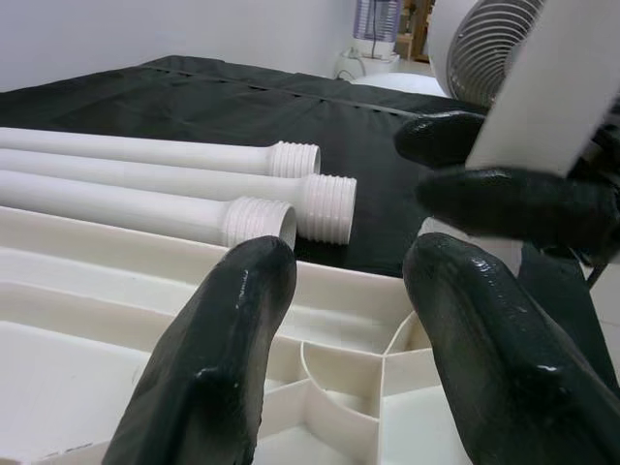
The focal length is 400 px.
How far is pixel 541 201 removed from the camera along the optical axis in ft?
0.435

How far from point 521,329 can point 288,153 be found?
25.9 centimetres

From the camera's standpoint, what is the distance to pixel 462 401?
71 mm

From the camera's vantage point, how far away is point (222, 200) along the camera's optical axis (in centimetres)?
28.0

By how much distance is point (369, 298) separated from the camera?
0.654 feet

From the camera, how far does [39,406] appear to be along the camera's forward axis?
5.70 inches

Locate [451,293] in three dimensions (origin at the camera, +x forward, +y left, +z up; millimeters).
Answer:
(73, -26, -11)

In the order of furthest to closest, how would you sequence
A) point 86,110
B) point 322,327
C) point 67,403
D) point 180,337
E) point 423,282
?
1. point 86,110
2. point 322,327
3. point 67,403
4. point 423,282
5. point 180,337

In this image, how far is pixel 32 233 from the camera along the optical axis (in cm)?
22.5

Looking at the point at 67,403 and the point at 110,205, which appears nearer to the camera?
the point at 67,403

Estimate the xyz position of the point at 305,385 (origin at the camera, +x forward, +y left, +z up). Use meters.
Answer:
(0.146, 0.004, -0.056)

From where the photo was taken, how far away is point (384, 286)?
7.70 inches

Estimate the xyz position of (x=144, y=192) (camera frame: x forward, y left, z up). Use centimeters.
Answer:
(25.1, 10.9, 2.6)

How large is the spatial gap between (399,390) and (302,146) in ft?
0.650

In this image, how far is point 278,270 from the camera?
0.281 ft

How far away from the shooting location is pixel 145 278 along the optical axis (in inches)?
8.54

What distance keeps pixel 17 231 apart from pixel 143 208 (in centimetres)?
7.0

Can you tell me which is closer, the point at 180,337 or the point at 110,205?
the point at 180,337

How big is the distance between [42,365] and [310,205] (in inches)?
6.27

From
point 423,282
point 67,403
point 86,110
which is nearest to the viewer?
point 423,282

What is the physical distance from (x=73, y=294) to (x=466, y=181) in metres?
0.175

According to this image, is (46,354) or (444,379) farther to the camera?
(46,354)

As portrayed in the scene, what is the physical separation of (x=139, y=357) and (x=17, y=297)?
7.1cm
